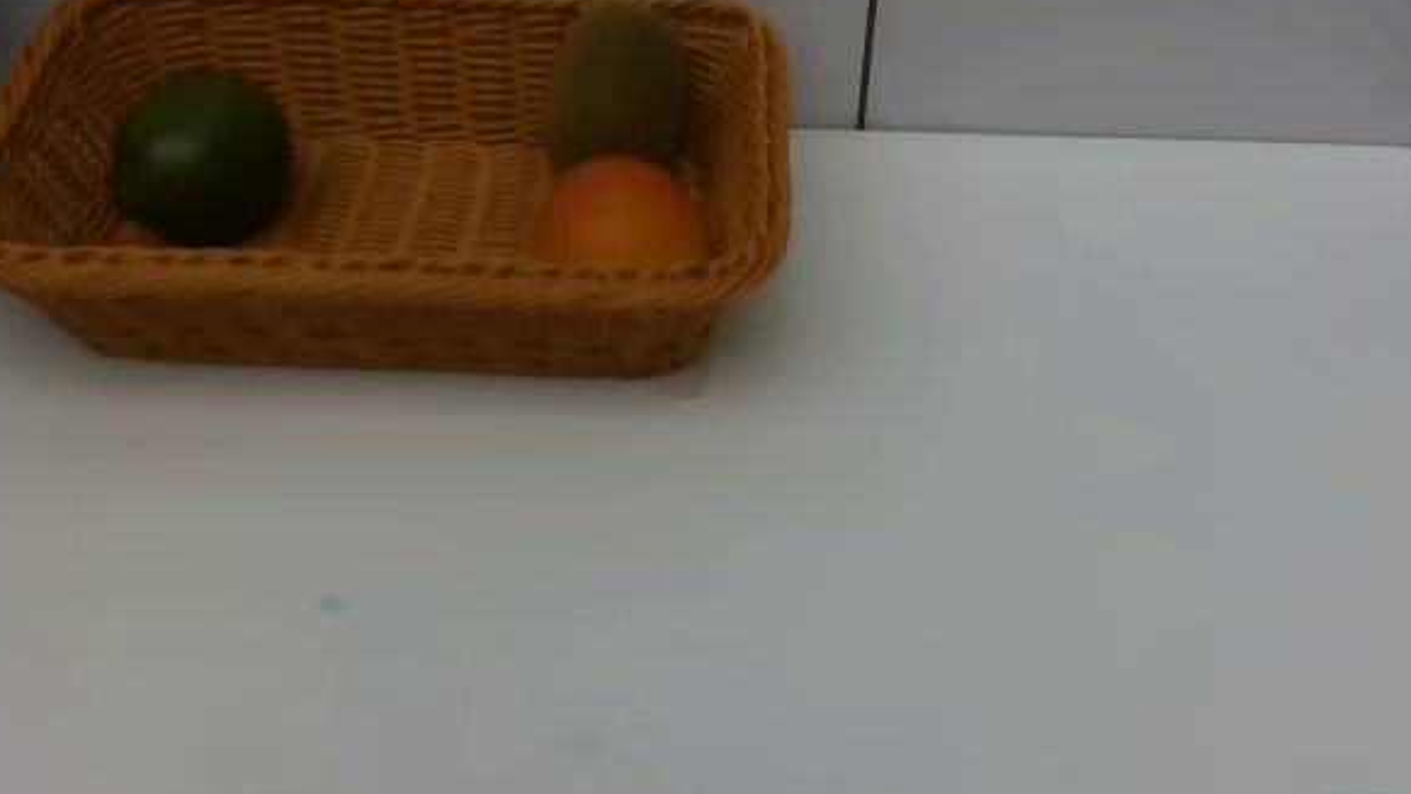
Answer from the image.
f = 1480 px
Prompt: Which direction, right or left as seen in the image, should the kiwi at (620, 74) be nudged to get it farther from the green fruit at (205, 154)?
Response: Right.

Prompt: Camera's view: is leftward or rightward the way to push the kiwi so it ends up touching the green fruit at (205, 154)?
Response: Leftward.

